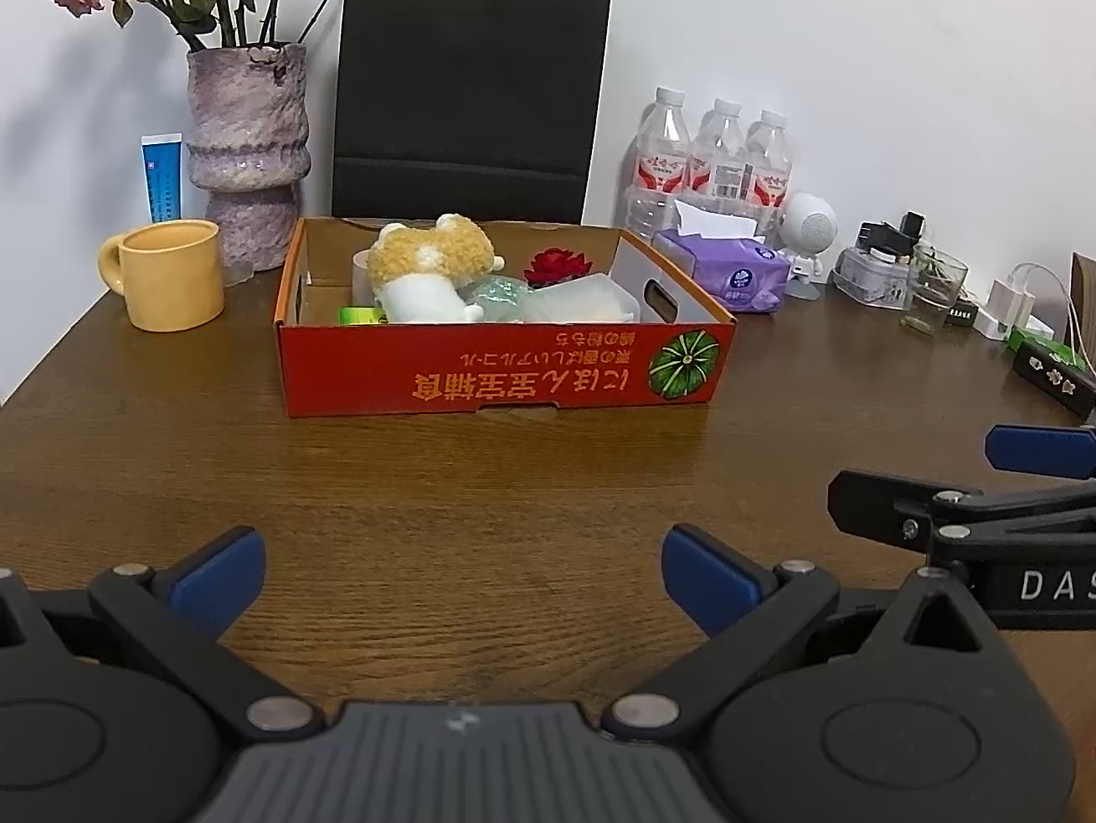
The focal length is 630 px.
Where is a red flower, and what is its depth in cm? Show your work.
Location: (557, 267)
Opposite edges: (523, 273), (585, 256)
Apparent size = √((585 - 523)² + (273 - 256)²) = 64 px
Actual size ≈ 5.8 cm
Distance = focal length · actual size / apparent size = 630 · 5.8 / 64 = 57.1 cm
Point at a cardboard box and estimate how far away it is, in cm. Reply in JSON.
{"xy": [505, 372], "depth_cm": 42.6}
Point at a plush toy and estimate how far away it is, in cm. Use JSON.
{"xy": [427, 271], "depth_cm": 46.2}
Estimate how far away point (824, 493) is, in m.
0.388
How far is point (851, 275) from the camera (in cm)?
77.2
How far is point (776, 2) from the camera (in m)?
0.615
